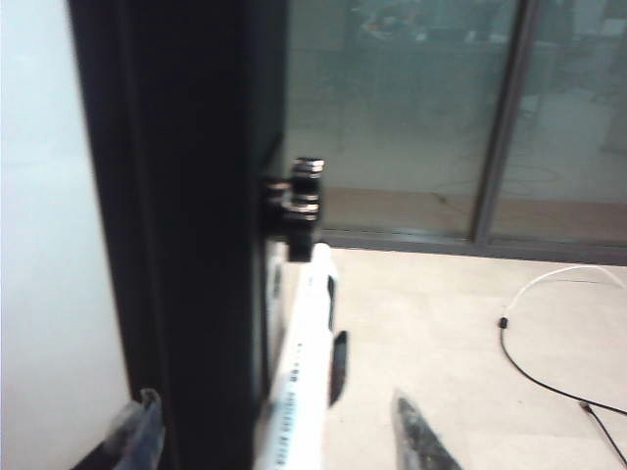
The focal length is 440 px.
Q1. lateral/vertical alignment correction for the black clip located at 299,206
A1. Right by 0.5 cm; up by 4.1 cm

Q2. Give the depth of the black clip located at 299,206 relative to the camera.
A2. About 8.7 cm

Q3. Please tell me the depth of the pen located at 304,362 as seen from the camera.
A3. About 10.9 cm

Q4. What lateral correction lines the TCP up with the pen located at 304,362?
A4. Right by 0.5 cm

